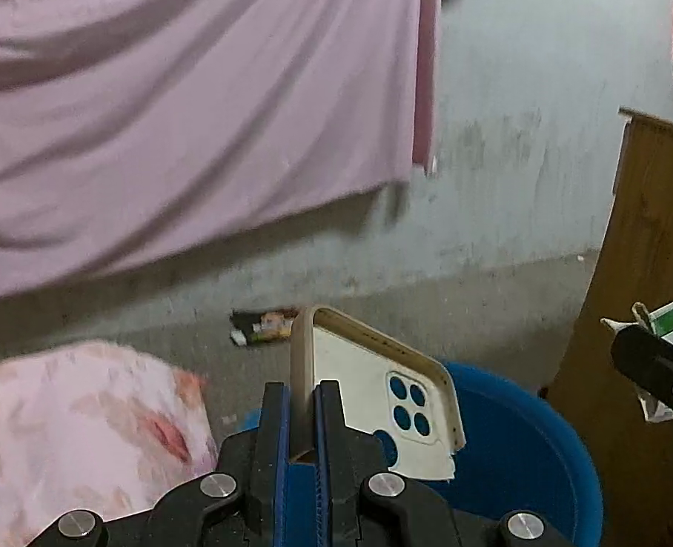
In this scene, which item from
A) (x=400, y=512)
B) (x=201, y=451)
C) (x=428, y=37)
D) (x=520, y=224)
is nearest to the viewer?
(x=400, y=512)

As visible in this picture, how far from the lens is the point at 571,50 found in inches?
55.34

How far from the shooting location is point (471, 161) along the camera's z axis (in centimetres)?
140.6

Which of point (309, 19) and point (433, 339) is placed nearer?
point (309, 19)

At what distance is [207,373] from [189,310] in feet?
0.73

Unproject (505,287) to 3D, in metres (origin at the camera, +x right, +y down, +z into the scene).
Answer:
(0.616, 0.048, 1.575)

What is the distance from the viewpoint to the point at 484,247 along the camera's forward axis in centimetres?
160.8

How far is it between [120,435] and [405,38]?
1.09 metres

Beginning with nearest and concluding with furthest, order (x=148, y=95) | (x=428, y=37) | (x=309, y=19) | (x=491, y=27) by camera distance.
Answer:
1. (x=148, y=95)
2. (x=309, y=19)
3. (x=428, y=37)
4. (x=491, y=27)

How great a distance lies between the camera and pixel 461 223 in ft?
4.92

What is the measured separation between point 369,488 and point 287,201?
1.04 meters

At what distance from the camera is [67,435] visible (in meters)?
0.22

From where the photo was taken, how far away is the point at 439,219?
144.7 centimetres

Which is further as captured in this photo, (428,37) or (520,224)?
(520,224)

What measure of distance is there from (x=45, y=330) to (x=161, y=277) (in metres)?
0.35

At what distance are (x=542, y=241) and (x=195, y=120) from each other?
4.774 feet

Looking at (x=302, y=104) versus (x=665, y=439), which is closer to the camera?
(x=665, y=439)

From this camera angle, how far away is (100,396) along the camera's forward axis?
26.6 cm

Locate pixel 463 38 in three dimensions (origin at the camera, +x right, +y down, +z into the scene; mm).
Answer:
(391, -694, 1194)

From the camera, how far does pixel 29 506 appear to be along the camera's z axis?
17.8 cm

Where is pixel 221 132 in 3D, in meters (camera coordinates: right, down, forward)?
(-0.247, -0.310, 0.940)

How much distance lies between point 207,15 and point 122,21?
186 millimetres

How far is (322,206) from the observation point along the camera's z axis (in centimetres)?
123.1
